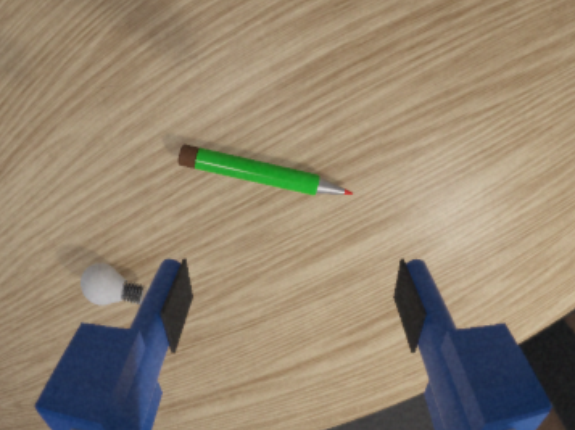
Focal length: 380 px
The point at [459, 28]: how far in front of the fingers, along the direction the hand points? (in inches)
The point at [459, 28]: 4.7 in.
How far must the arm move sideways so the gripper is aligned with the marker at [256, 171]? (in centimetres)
I'd say 2.3 cm to the left.
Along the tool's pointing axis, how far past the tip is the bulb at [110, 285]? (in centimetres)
8.3 cm forward.
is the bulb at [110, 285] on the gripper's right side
no
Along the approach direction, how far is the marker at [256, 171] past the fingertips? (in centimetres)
About 10.0 cm.
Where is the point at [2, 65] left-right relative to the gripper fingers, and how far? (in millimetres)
Something like 215 mm to the left.
